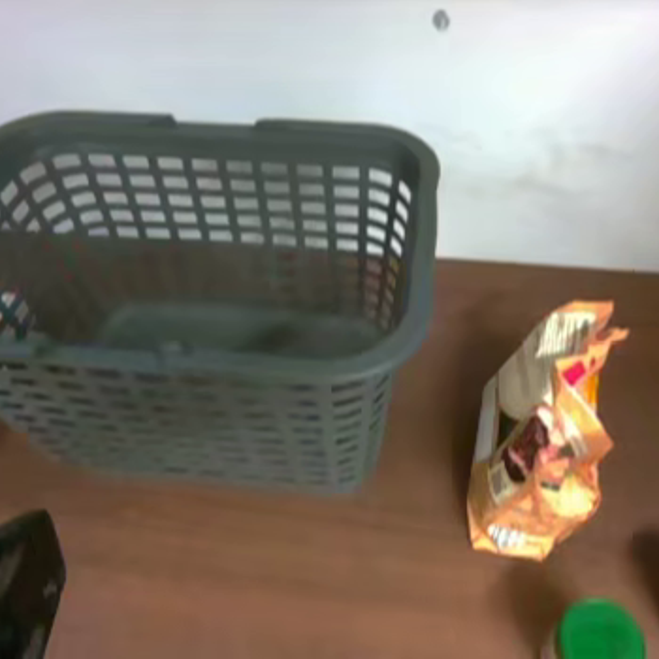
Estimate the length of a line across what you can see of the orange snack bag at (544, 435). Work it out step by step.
True size ~ 24.4 cm
Edges: (526, 556), (565, 306)
Apparent size = sqrt((565 - 526)**2 + (556 - 306)**2) = 253 px
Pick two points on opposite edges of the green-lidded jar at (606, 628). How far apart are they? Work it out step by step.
True size ~ 6.5 cm
Edges: (556, 628), (639, 628)
Apparent size = 639 - 556 = 83 px
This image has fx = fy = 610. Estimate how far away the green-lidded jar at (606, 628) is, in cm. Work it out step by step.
Depth = focal length * true size / apparent size = 610 * 6.5 / 83 = 47.8 cm
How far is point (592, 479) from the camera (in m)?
0.500
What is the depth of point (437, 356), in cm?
76.0
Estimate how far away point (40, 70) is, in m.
0.716
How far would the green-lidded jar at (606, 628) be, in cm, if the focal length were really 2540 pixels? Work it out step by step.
Depth = focal length * true size / apparent size = 2540 * 6.5 / 83 = 198.9 cm
